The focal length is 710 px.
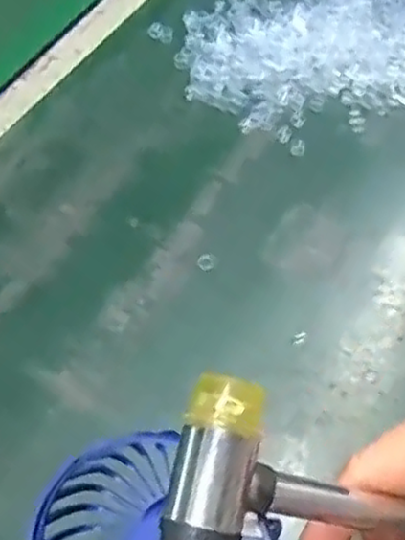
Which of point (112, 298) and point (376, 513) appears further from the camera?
point (112, 298)

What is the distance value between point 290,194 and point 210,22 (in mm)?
152

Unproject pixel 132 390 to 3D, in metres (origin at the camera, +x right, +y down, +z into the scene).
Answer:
(-0.034, 0.060, 0.358)

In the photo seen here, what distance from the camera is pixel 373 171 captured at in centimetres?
43.8

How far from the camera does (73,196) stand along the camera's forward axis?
434 millimetres

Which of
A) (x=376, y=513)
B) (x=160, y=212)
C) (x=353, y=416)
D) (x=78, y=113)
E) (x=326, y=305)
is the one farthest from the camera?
(x=78, y=113)

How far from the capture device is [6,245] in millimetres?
415

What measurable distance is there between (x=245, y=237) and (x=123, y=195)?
7.9 centimetres

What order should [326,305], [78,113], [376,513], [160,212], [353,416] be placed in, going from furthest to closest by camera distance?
[78,113] → [160,212] → [326,305] → [353,416] → [376,513]

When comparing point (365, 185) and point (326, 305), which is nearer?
point (326, 305)

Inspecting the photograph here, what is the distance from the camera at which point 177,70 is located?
1.578 feet

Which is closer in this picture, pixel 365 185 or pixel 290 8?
pixel 365 185

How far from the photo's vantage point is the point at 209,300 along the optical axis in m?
0.390

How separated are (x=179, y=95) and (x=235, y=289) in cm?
15.0

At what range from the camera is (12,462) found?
0.346 meters

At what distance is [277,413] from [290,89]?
219mm

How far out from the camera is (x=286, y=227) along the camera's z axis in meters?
0.416

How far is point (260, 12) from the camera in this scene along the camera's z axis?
501mm

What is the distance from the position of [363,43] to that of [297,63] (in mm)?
51

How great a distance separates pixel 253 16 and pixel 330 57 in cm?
6.6

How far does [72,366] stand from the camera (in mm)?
370

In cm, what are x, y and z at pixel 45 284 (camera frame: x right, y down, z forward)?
(-8.6, 0.8, 40.2)

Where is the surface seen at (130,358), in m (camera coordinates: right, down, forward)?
(-0.037, 0.046, 0.370)
